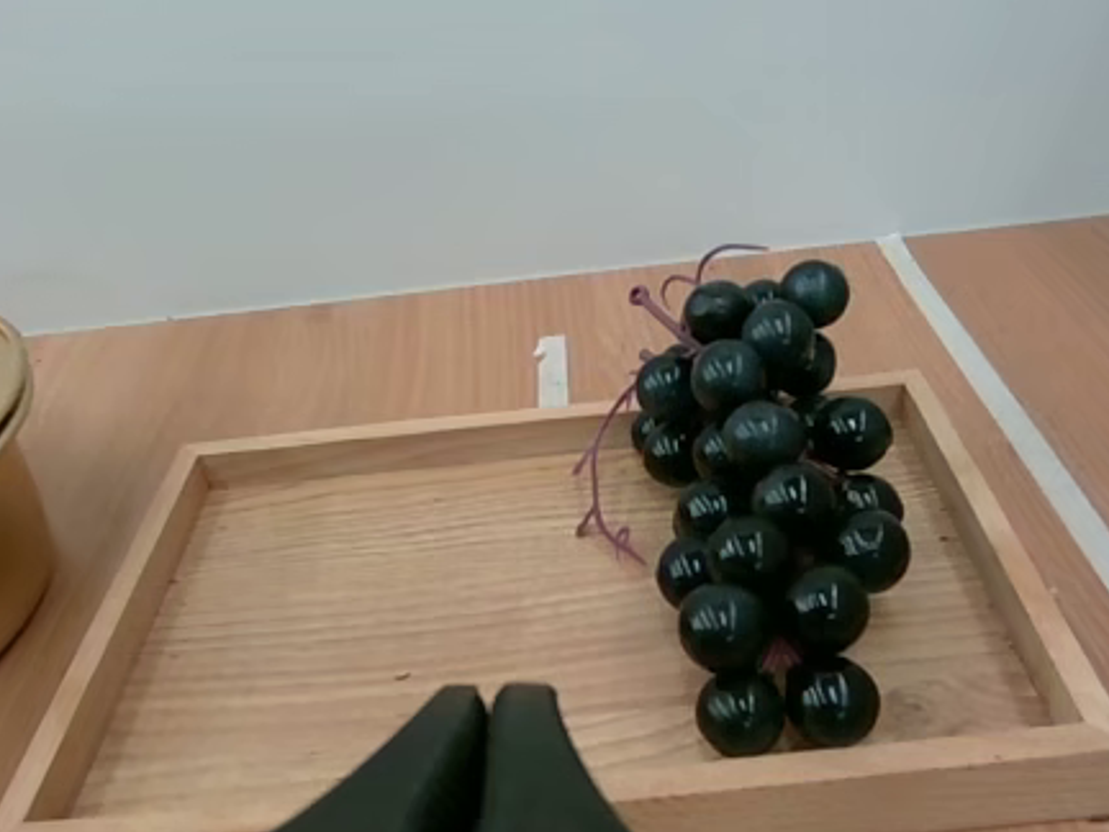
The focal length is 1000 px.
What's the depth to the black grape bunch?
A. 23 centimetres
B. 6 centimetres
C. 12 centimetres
A
